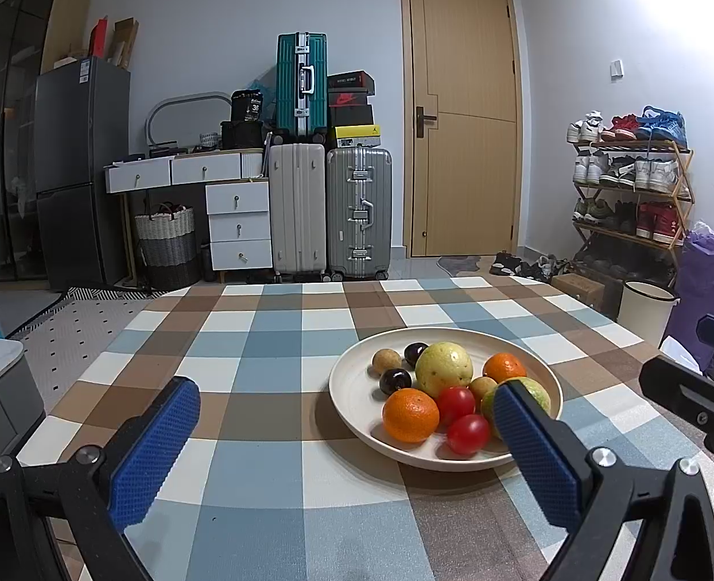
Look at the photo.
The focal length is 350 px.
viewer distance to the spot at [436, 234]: 2470 millimeters
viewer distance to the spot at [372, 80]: 1876 millimeters
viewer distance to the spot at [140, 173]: 1569 millimeters
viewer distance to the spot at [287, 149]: 1686 millimeters
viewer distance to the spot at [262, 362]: 350 millimeters
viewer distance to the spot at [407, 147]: 2228 millimeters
